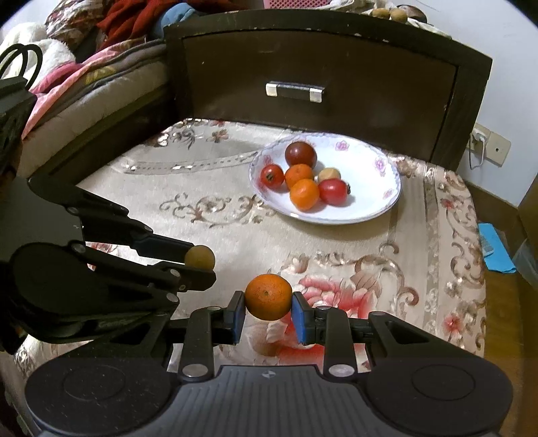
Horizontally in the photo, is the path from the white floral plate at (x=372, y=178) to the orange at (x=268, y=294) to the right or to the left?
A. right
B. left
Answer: B
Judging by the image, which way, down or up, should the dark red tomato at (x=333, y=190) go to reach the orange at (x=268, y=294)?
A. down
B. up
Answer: A
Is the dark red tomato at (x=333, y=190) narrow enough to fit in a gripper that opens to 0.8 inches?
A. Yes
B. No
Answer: B
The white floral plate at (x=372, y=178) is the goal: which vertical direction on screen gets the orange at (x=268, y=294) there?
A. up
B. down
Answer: A
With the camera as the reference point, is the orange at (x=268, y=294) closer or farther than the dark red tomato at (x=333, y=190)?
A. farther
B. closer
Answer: B
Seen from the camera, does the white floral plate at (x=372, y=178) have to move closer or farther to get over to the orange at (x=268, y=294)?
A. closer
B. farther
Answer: A
